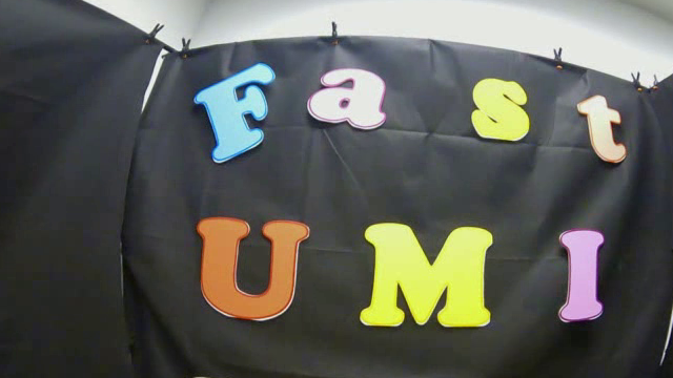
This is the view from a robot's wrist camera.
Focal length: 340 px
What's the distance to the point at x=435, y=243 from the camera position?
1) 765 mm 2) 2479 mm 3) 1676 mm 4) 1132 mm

1

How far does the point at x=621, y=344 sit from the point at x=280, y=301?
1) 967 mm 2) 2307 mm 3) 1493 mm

1

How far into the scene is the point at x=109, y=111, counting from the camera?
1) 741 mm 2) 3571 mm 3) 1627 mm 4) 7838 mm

1

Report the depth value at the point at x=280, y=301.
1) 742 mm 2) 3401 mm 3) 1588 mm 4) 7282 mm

1

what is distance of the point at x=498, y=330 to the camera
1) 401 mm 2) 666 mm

2

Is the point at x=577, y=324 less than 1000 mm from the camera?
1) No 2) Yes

2

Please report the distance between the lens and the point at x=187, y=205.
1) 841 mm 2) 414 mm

1

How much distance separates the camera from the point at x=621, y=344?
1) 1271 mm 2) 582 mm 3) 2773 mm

2

